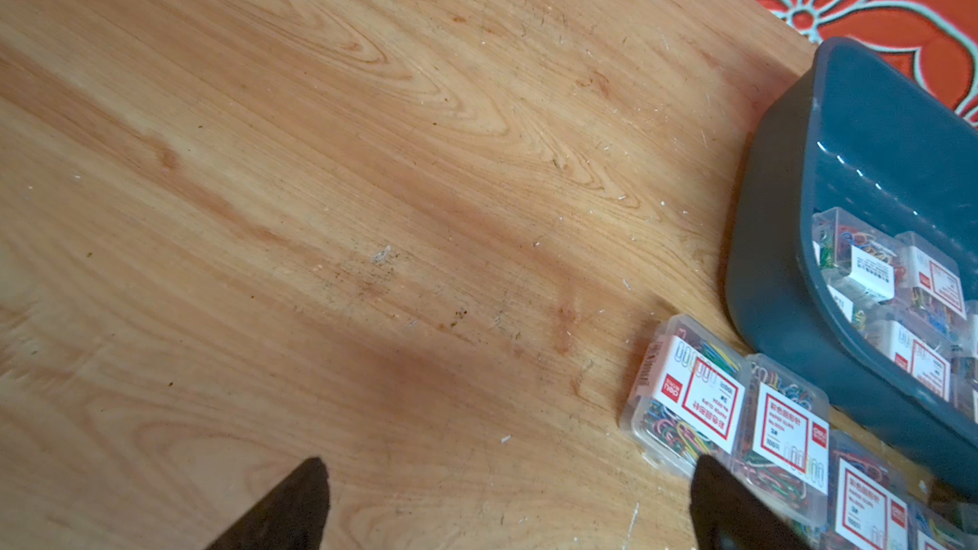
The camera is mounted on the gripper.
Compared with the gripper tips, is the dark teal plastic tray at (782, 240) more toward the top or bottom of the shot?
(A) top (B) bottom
A
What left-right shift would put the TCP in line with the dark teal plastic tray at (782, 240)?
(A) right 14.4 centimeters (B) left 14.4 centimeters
A
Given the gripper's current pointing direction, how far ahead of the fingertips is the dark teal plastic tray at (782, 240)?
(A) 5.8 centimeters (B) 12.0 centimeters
B
